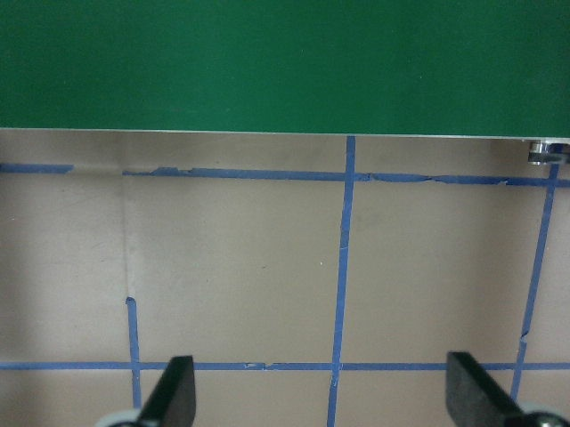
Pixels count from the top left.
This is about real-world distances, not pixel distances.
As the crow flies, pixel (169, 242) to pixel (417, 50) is 32.3cm.
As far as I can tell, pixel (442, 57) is 37.2cm from the camera.
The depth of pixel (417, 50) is 36.9cm.
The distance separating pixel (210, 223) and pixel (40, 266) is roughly 19.9cm.
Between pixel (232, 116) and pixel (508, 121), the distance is 25.7cm.
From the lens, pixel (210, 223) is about 46.8cm away.
